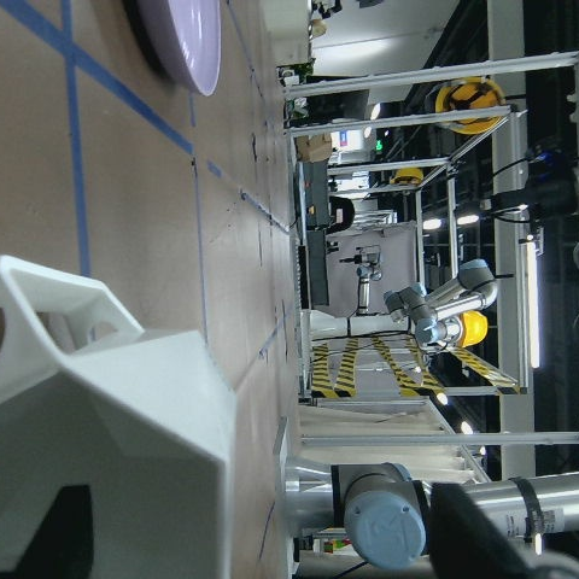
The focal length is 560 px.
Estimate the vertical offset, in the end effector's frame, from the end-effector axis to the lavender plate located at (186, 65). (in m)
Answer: 0.176 m up.
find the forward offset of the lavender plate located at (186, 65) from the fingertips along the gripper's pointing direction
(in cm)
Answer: 19.9 cm.
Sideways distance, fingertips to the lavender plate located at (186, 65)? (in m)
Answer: 0.033 m left.
